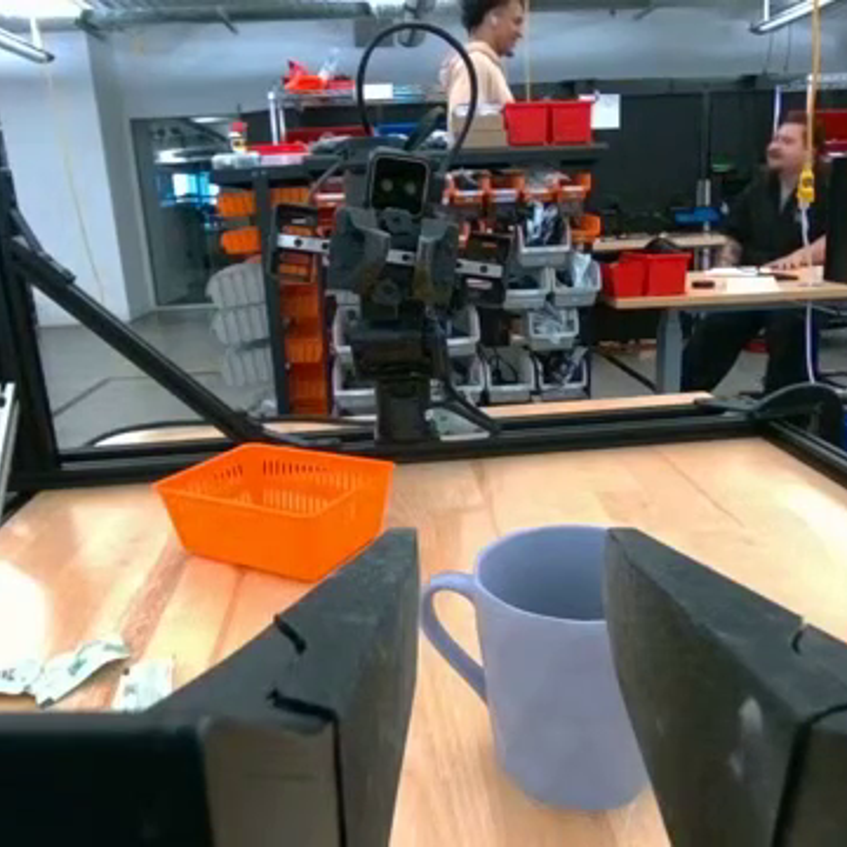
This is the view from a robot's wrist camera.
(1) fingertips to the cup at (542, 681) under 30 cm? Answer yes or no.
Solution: yes
